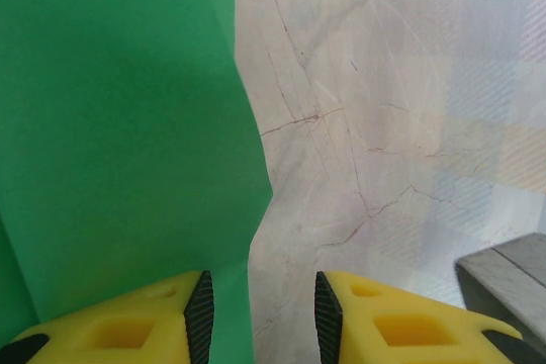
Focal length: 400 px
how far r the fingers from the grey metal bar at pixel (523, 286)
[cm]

Distance from the claw tips to the grey metal bar at pixel (523, 286) is estimated at 6 cm.

